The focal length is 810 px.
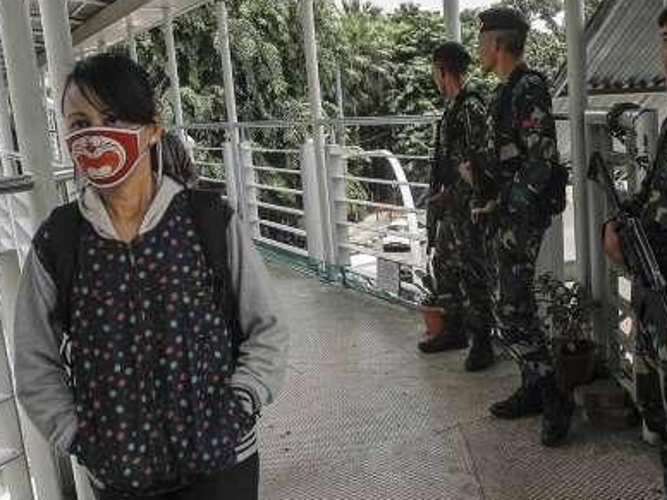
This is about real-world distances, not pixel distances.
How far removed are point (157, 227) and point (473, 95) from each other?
2101mm

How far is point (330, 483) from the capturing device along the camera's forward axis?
8.99 feet

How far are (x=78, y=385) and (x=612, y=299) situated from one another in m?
2.21

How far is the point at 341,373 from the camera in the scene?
3.84 meters

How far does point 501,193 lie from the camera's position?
112 inches

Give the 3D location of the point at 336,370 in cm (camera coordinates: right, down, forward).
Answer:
(1, 58, 390)

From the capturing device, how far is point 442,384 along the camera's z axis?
139 inches

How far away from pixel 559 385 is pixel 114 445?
185cm

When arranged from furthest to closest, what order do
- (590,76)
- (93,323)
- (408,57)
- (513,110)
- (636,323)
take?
(408,57)
(590,76)
(513,110)
(636,323)
(93,323)

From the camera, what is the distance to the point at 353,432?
315 cm

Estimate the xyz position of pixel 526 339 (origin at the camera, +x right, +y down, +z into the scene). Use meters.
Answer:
(0.70, 0.32, 2.89)

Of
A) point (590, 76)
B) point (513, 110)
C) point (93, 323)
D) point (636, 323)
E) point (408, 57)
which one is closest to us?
point (93, 323)

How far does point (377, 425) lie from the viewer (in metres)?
3.18

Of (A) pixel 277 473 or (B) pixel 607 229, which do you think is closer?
(B) pixel 607 229

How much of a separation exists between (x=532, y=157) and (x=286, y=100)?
14988 millimetres

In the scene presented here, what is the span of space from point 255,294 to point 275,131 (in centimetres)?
1594

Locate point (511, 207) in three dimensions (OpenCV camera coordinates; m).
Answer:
(0.62, -0.15, 2.76)

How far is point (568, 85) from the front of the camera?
305 cm

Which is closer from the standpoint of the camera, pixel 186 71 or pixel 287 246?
pixel 287 246

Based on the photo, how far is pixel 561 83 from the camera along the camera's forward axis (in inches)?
156

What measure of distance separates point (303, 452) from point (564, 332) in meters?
1.07

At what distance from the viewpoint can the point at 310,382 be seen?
3.77 metres

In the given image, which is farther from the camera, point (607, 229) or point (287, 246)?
point (287, 246)
